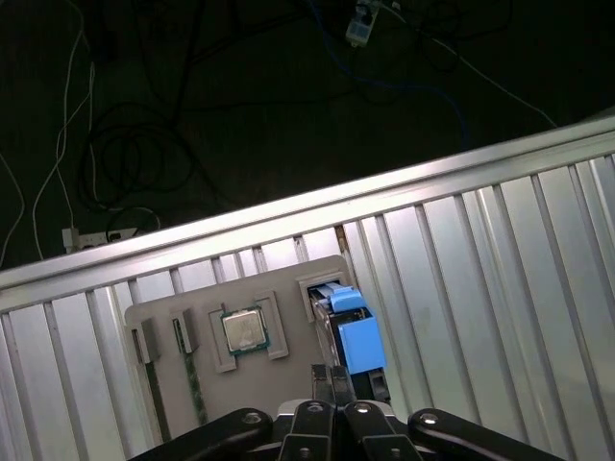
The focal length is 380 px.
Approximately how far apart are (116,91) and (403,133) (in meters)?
0.92

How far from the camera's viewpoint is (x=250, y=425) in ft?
0.35

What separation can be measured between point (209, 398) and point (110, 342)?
104mm

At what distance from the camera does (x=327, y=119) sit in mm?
1209

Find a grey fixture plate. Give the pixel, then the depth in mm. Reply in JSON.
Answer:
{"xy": [264, 396], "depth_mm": 340}

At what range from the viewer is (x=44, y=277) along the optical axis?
346 mm

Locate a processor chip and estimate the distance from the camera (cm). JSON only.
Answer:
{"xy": [245, 331], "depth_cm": 33.2}

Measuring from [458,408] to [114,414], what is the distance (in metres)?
0.32

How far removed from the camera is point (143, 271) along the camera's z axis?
35.1 cm

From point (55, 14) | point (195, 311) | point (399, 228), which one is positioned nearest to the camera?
point (195, 311)

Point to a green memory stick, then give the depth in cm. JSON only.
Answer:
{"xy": [194, 385], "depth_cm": 32.5}

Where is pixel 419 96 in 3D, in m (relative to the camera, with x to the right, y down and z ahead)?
(0.364, -0.452, 1.229)

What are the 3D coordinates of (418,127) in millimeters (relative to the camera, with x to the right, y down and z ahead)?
(359, -351, 1226)

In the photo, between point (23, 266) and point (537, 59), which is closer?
point (23, 266)

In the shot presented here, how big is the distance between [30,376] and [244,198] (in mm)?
879

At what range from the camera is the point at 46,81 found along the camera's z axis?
118.7 cm

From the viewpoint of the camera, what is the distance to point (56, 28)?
1.19 m

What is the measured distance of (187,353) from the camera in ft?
1.06

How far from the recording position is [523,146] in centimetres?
36.8

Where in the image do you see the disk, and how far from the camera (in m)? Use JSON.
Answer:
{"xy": [357, 344], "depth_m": 0.197}

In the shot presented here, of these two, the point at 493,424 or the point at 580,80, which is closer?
the point at 493,424
